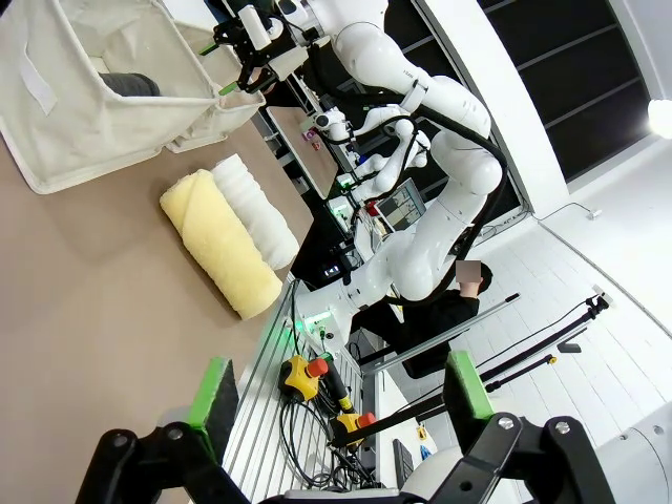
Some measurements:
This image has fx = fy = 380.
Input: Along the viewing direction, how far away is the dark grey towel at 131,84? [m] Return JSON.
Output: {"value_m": 0.4}
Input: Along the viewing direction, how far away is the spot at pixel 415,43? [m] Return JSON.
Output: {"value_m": 4.1}
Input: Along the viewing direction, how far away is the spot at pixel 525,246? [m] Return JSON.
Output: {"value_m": 4.1}
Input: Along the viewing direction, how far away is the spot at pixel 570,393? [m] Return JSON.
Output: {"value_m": 2.3}
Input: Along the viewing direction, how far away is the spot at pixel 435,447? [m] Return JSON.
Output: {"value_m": 1.4}
